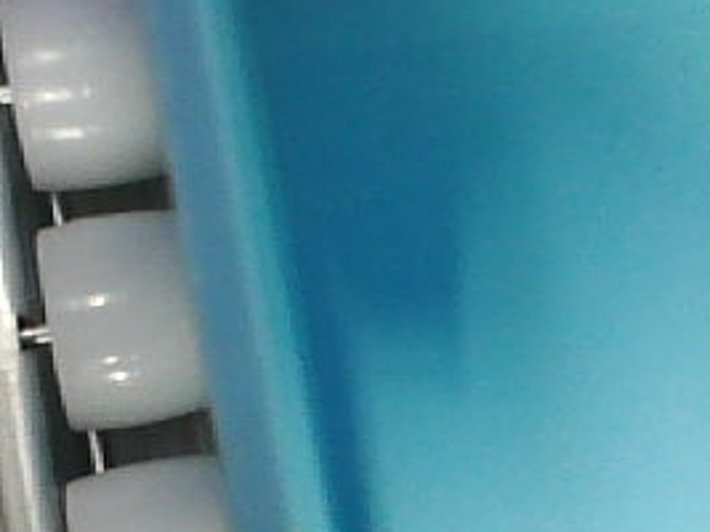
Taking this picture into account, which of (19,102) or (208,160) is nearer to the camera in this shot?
(208,160)

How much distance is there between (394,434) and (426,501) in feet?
0.035

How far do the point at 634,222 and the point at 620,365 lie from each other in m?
0.022

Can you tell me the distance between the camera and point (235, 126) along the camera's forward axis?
0.177 meters

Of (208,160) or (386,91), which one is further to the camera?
(386,91)

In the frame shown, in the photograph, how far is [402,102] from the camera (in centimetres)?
20.0

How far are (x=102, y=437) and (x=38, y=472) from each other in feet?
0.040

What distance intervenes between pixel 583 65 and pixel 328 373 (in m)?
0.060

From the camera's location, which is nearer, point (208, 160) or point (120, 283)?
point (208, 160)

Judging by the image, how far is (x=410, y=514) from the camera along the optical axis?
7.52 inches

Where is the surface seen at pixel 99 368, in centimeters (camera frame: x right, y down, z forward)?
(-4.1, 1.6, 21.0)

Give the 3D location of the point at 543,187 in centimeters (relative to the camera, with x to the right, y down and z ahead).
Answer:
(2.8, -1.2, 19.8)

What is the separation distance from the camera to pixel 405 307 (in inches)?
7.76

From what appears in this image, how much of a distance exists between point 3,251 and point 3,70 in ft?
0.096

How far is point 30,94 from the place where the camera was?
0.214m

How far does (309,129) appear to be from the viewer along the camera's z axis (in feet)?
0.655

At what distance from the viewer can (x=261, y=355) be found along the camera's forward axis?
0.110 metres

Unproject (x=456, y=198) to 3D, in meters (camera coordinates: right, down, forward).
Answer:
(0.015, -0.010, 0.199)

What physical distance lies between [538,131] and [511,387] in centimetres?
3.9

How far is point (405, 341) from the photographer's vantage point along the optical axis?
0.196 meters

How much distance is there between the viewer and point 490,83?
20.0 centimetres
